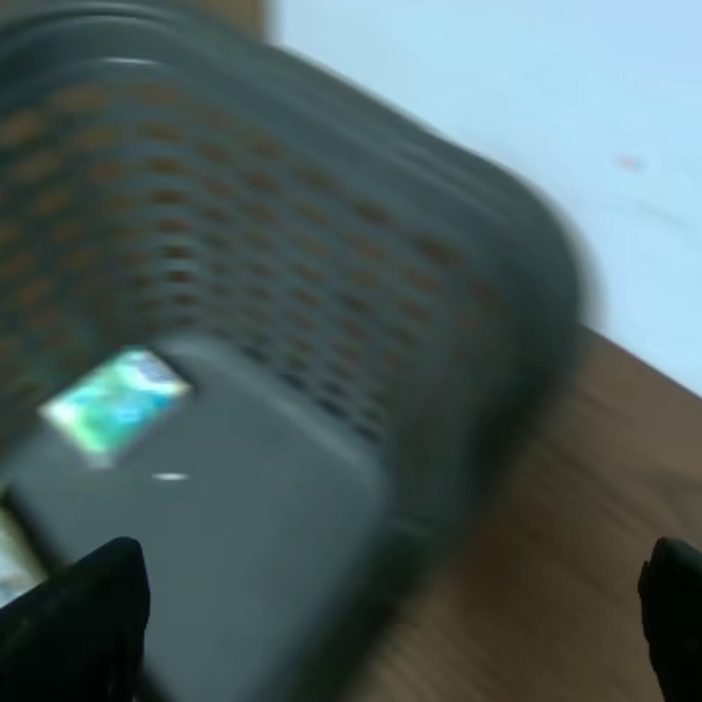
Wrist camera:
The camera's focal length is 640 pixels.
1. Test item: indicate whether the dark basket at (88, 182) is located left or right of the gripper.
Left, judging by the image.
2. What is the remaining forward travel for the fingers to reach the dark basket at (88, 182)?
293 millimeters or so.
